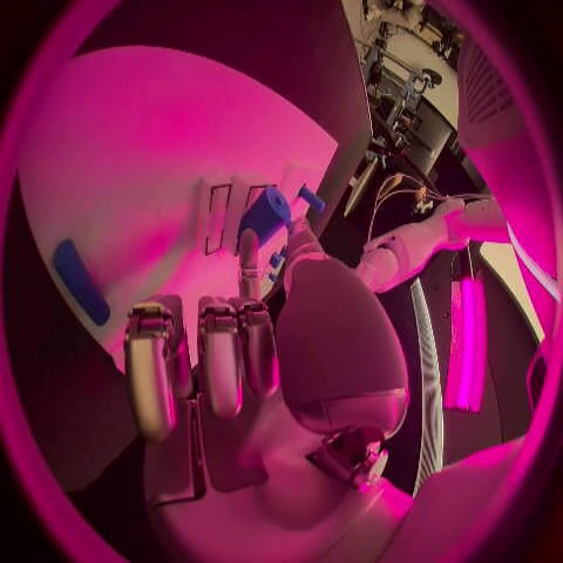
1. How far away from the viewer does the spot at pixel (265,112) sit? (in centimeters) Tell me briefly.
The spot at pixel (265,112) is at a depth of 10.1 centimeters.
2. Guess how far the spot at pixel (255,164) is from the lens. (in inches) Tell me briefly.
Relative to the camera, the spot at pixel (255,164) sits at a depth of 5.2 inches.
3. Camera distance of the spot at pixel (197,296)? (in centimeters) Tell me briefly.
From where the picture was taken, the spot at pixel (197,296) is about 17.7 centimeters away.
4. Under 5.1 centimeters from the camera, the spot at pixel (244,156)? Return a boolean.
False
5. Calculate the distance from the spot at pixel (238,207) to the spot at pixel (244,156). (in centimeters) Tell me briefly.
distance from the spot at pixel (238,207) to the spot at pixel (244,156) is roughly 3.6 centimeters
